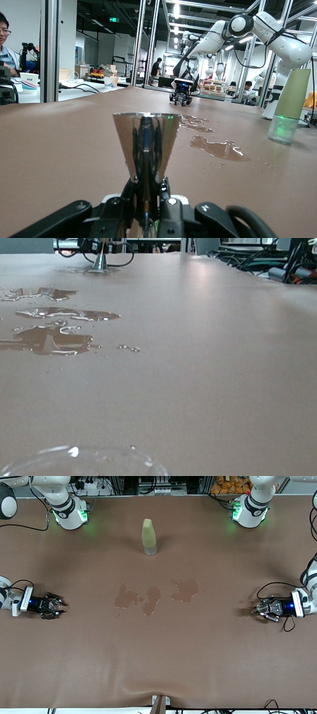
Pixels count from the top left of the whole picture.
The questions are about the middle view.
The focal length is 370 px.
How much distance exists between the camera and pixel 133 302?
0.658 metres

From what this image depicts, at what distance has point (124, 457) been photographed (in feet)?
0.698

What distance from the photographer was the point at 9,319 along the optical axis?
51.8 centimetres

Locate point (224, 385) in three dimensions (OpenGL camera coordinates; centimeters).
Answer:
(5.8, -2.5, -33.2)

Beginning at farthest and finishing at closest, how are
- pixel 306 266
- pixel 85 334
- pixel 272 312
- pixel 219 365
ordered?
pixel 306 266
pixel 272 312
pixel 85 334
pixel 219 365

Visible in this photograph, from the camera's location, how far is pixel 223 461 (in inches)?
8.75

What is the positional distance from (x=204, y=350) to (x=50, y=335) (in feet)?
0.617

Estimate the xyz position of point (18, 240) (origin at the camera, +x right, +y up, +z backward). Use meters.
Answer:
(-0.929, 0.774, -2.411)

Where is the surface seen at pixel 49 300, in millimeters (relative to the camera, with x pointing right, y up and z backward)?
(-197, 102, -652)

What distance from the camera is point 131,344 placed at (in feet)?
1.421

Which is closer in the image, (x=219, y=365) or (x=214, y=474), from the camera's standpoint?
(x=214, y=474)

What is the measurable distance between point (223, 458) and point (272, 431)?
52 millimetres

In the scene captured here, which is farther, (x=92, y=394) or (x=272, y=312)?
(x=272, y=312)

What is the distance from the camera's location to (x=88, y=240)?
1043 millimetres

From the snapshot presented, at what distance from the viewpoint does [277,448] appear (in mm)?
239

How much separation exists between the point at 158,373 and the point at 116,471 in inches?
6.62

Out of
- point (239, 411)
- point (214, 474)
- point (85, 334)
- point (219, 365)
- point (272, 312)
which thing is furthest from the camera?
point (272, 312)

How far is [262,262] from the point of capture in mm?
1261

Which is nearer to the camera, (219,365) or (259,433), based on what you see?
(259,433)

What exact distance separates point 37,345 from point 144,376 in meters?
0.146

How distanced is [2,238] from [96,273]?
1.723 metres

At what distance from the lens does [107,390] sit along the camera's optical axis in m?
0.306

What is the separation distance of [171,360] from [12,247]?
235.3 cm
